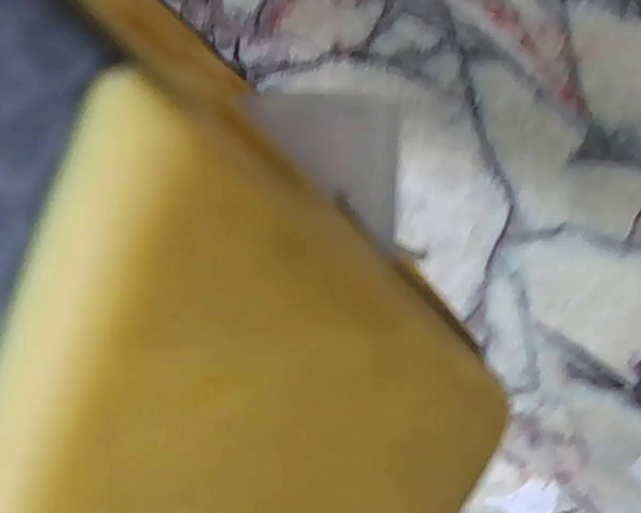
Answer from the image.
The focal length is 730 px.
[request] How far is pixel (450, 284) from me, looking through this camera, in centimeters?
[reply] 25 cm
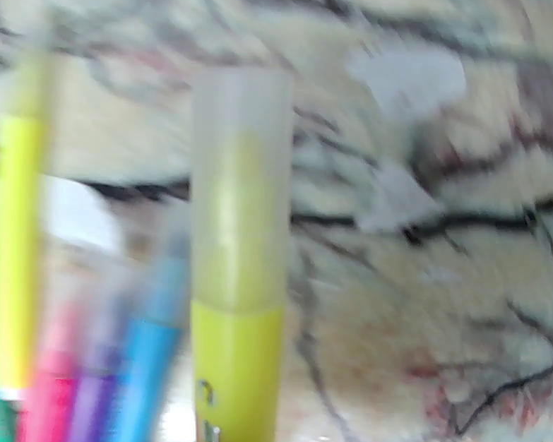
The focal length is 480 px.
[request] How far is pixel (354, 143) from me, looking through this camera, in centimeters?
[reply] 14 cm
